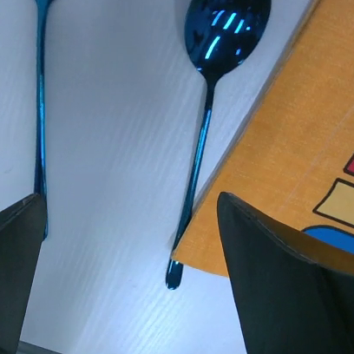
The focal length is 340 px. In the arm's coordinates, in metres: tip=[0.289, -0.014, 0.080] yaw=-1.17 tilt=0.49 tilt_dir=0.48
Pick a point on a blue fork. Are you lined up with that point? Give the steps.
Blue fork: pixel (41, 81)
Spot straight below the gripper: (135, 151)
Error right in the image ~ -0.053 m
Error up in the image ~ 0.043 m
Image right, in the arm's axes = (cos(yaw), sin(yaw)) = (cos(-1.17), sin(-1.17)) = (0.390, -0.921)
Image up, in the arm's axes = (-sin(yaw), cos(yaw)) = (0.921, 0.390)
Move = error right * image right + error up * image up = -0.053 * (0.390, -0.921) + 0.043 * (0.921, 0.390) = (0.019, 0.066) m
Target = tip + move = (0.289, -0.014) + (0.019, 0.066) = (0.308, 0.052) m
Distance to move = sqrt(0.019**2 + 0.066**2) = 0.069 m
Lined up (within 0.02 m)? 0.069 >= 0.02, so no
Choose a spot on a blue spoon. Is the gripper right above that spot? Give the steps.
Blue spoon: pixel (226, 9)
Spot straight below the gripper: (135, 151)
Error right in the image ~ 0.042 m
Error up in the image ~ 0.078 m
Image right, in the arm's axes = (cos(yaw), sin(yaw)) = (cos(-1.17), sin(-1.17)) = (0.390, -0.921)
Image up, in the arm's axes = (-sin(yaw), cos(yaw)) = (0.921, 0.390)
Move = error right * image right + error up * image up = 0.042 * (0.390, -0.921) + 0.078 * (0.921, 0.390) = (0.088, -0.008) m
Target = tip + move = (0.289, -0.014) + (0.088, -0.008) = (0.377, -0.022) m
Distance to move = sqrt(0.088**2 + (-0.008)**2) = 0.088 m
Lined up (within 0.02 m)? 0.088 >= 0.02, so no
